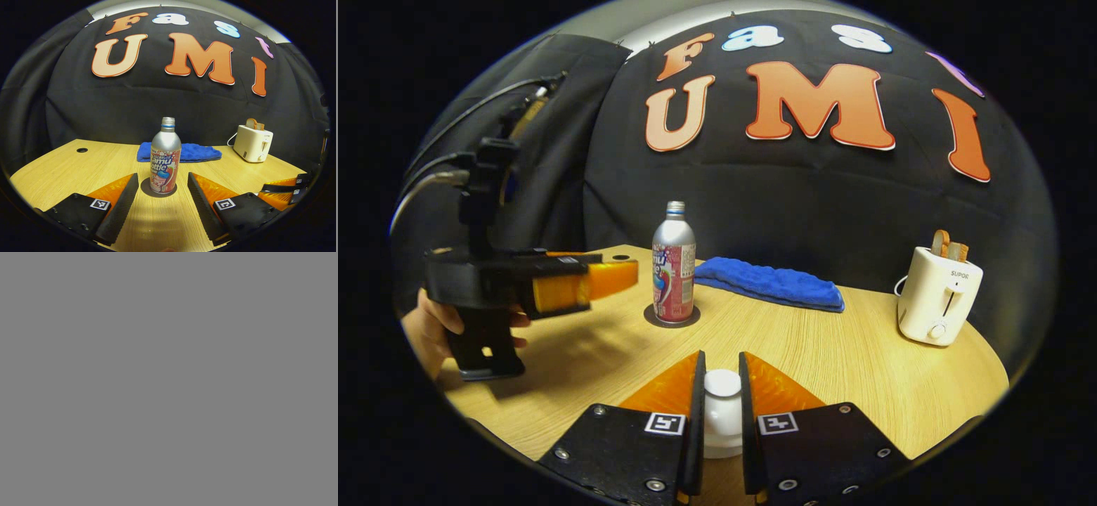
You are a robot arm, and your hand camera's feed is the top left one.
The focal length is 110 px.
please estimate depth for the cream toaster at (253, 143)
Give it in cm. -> 38.4 cm.
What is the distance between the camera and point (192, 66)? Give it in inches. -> 18.0 in.
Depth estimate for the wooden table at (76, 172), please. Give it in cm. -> 23.0 cm.
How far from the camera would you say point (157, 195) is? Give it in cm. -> 20.6 cm.
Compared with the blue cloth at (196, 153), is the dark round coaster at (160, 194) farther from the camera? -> No.
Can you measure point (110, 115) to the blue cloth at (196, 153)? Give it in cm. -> 43.5 cm.
